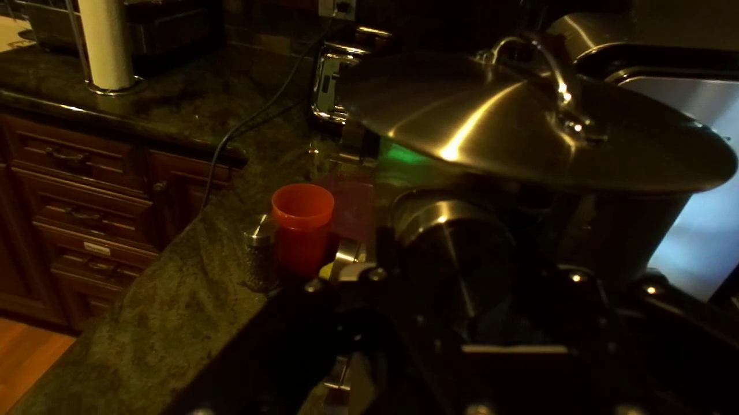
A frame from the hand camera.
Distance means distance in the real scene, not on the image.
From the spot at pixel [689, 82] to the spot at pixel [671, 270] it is 18.2cm.
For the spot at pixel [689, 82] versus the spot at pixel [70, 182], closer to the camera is the spot at pixel [689, 82].
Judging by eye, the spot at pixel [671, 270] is 39.9cm from the camera.
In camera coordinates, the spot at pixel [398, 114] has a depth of 16.9cm.
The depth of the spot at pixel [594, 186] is 14.1cm.
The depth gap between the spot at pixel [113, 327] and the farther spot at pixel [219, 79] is 63.9cm.
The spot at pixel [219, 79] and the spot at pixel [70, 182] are 42.8cm apart.
